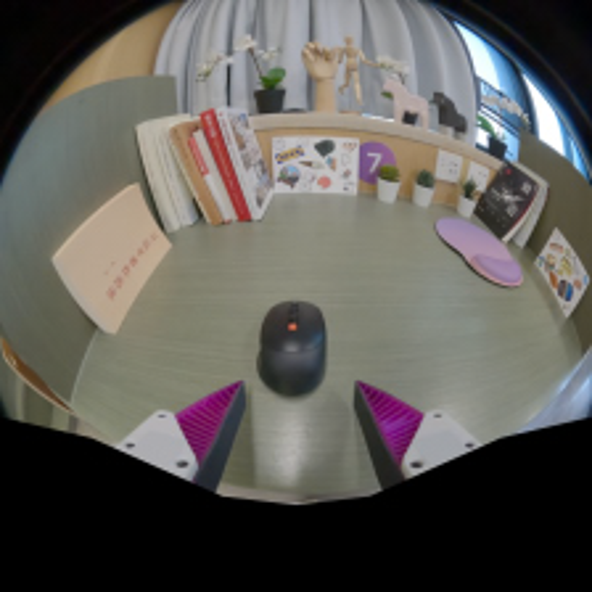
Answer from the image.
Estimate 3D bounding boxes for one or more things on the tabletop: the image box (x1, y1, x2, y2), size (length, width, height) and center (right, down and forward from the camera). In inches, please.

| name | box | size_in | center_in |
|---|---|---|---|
| black computer mouse | [259, 301, 328, 394] | [3.7, 2.5, 1.4] | [0.0, 1.9, 8.8] |

